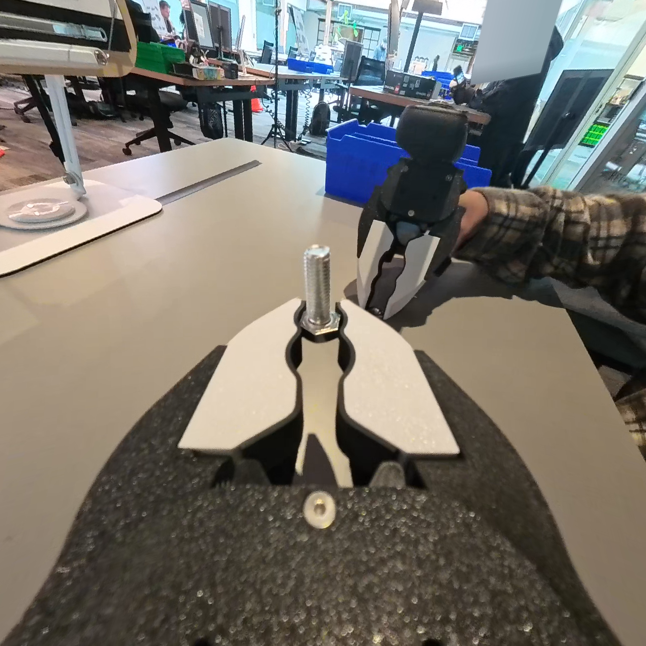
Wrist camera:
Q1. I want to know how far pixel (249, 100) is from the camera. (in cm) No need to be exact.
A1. 281 cm

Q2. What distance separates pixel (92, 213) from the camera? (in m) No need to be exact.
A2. 0.35 m

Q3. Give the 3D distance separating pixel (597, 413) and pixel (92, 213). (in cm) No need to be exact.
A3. 60 cm

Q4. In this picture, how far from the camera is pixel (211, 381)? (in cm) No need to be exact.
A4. 8 cm

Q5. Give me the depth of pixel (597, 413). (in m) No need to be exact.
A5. 0.24 m

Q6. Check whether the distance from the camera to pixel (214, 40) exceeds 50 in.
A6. yes

